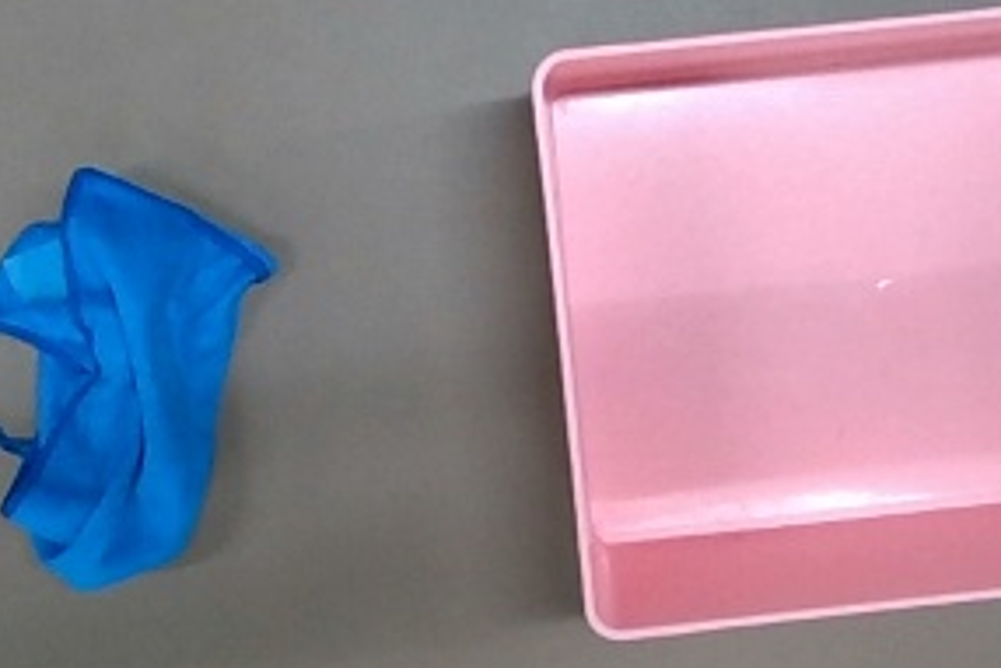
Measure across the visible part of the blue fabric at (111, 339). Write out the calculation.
Physical span ≈ 17.7 cm
Edge pixels: (43, 561), (156, 193)
Apparent span = sqrt((156 - 43)^2 + (561 - 193)^2) = 385 px
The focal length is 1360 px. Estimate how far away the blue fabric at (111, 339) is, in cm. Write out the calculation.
Depth = focal length * physical span / apparent span = 1360 * 17.7 / 385 = 62.5 cm
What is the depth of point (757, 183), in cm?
62.9
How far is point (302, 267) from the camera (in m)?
0.640
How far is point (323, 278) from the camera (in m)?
0.640
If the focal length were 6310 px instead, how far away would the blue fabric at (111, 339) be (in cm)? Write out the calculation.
Depth = focal length * physical span / apparent span = 6310 * 17.7 / 385 = 290.1 cm
